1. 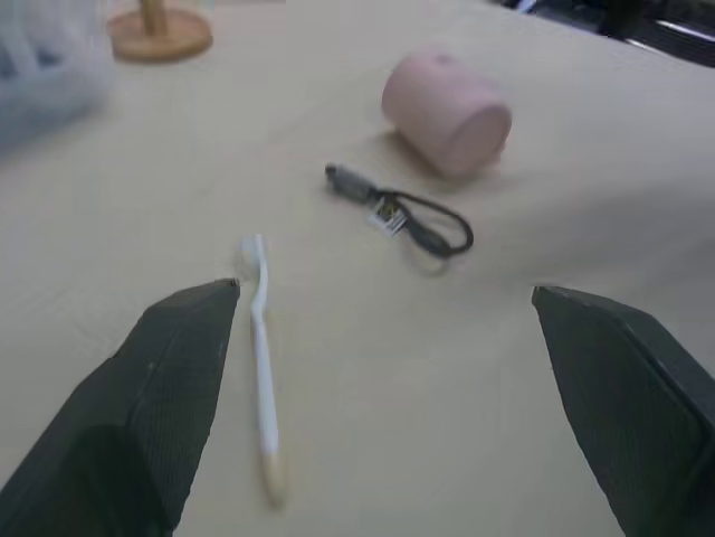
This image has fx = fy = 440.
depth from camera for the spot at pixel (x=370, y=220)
approximately 36.5 cm
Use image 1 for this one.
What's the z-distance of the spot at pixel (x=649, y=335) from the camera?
approximately 7.0 cm
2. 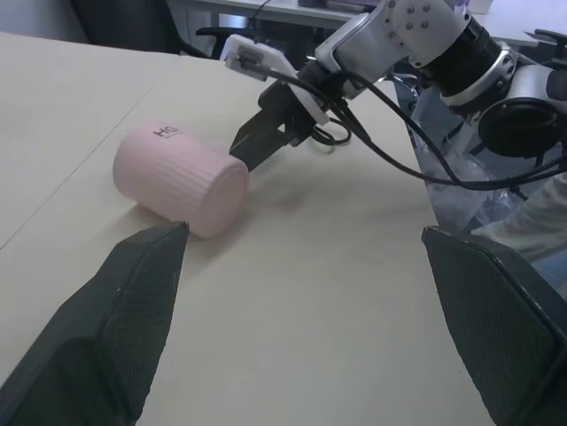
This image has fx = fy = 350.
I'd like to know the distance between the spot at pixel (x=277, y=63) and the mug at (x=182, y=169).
approximately 13.2 cm
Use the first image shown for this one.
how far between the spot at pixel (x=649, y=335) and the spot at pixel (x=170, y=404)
approximately 7.6 cm
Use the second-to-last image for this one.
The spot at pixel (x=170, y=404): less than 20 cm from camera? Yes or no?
yes
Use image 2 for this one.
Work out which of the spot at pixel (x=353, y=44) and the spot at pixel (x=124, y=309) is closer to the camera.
the spot at pixel (x=124, y=309)
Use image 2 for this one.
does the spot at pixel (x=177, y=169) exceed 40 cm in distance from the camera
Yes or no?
no
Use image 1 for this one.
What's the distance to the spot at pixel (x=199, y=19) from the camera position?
approximately 60.5 cm
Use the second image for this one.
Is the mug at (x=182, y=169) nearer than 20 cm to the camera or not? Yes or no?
no
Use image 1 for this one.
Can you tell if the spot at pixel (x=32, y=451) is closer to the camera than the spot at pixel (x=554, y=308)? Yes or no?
yes
